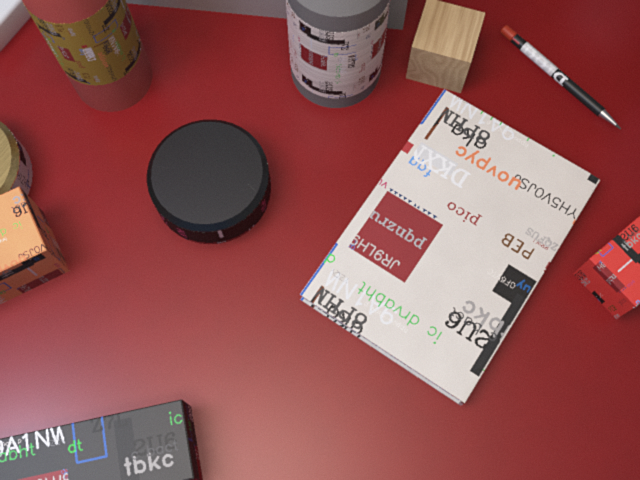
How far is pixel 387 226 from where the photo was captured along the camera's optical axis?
1.792ft

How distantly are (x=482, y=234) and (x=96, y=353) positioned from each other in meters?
0.279

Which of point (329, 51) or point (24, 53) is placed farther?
point (24, 53)

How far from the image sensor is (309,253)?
0.556 meters

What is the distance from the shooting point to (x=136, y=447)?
47.6 cm

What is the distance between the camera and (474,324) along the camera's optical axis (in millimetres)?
523

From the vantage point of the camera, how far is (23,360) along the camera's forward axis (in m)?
0.532

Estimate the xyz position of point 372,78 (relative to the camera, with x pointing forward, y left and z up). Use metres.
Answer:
(0.575, -0.039, 0.119)

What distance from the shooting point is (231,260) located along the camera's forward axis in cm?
55.4

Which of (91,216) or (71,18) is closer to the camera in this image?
(71,18)

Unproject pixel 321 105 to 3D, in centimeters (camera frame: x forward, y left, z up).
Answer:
(59.3, -0.1, 10.2)

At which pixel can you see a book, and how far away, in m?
[450,245], 0.541 m

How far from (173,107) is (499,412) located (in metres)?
0.325

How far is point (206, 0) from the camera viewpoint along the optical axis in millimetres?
608

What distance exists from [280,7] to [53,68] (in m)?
0.182

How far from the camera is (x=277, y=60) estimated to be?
0.606 metres

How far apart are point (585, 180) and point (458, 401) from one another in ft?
0.599

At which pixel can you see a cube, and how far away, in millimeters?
(444, 45), 560 millimeters

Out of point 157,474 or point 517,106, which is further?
point 517,106
